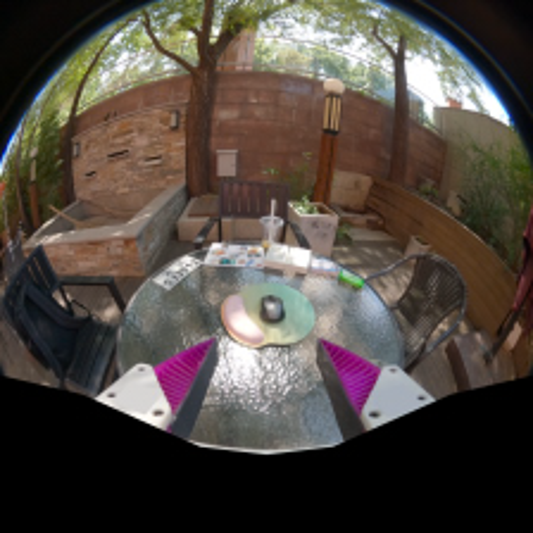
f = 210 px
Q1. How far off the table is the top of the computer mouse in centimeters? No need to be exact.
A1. Its top is 4 centimetres up.

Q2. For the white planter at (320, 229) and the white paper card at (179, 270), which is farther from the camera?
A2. The white planter is further away.

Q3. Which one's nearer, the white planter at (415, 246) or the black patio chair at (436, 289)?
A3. the black patio chair

